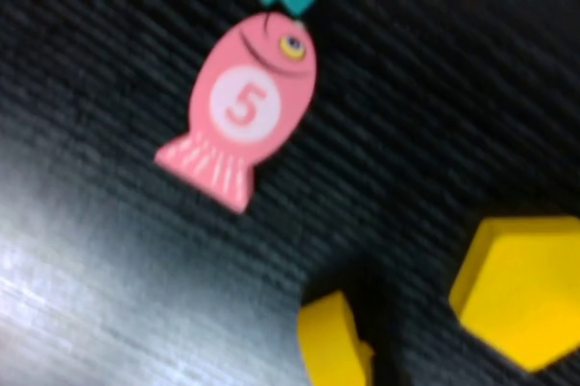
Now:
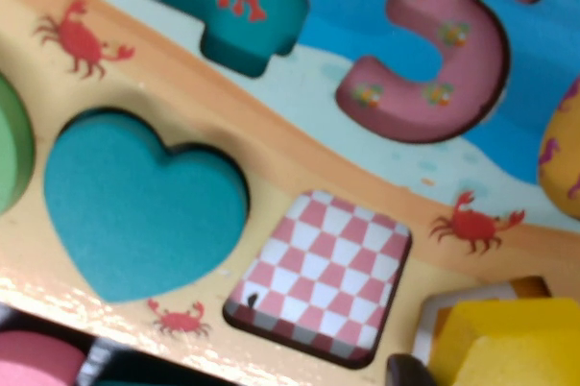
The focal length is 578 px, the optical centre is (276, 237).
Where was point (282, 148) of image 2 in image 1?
out of view
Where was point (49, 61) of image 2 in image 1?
out of view
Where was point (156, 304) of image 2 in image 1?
out of view
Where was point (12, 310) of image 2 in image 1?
out of view
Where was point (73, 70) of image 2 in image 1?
out of view
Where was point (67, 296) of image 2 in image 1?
out of view
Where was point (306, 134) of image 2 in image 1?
out of view
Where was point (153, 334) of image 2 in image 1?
out of view
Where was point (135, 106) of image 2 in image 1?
out of view
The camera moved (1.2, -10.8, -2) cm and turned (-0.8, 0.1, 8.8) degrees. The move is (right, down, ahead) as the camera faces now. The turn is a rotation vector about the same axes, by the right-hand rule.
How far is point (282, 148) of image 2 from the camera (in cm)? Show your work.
Same point in image 1: out of view, so can't triangulate
Depth ≈ 11.1 cm
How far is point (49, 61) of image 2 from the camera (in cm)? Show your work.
Same point in image 1: out of view, so can't triangulate
Depth ≈ 10.5 cm
